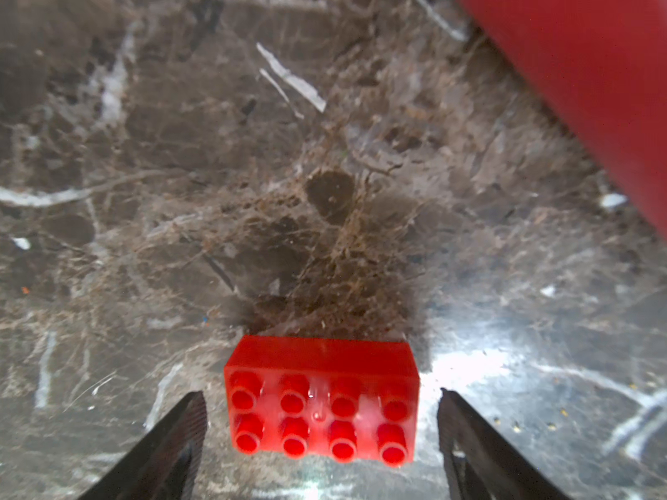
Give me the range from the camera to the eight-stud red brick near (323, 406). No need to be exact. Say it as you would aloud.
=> Nine centimetres
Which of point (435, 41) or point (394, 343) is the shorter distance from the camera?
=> Point (435, 41)
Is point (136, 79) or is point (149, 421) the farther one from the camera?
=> Point (149, 421)
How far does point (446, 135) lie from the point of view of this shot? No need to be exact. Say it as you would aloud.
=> Nine centimetres
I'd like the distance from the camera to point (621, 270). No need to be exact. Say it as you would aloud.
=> Ten centimetres
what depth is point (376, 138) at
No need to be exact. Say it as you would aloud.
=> Nine centimetres
